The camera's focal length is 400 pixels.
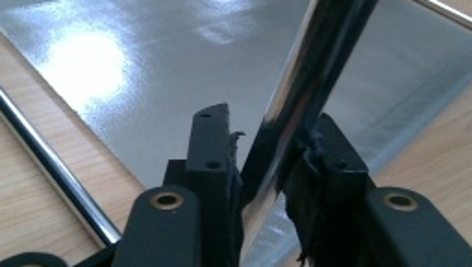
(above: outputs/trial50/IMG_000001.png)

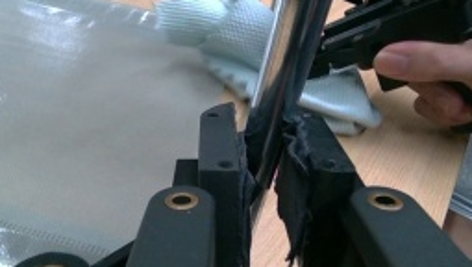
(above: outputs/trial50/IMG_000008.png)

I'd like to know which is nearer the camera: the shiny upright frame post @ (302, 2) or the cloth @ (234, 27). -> shiny upright frame post
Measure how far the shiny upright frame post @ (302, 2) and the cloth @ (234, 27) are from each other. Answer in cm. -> 19.9
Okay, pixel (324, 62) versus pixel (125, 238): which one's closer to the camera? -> pixel (125, 238)
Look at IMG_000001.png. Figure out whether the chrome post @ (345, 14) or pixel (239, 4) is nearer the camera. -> chrome post @ (345, 14)
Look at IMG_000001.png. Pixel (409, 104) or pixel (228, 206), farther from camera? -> pixel (409, 104)
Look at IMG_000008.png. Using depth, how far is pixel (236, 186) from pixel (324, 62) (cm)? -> 20.5
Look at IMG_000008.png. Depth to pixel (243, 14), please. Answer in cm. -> 27.3
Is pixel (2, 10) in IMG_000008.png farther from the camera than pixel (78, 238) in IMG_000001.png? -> Yes
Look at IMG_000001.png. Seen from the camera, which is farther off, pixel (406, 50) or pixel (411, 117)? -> pixel (406, 50)
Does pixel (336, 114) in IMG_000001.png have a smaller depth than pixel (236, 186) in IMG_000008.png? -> No
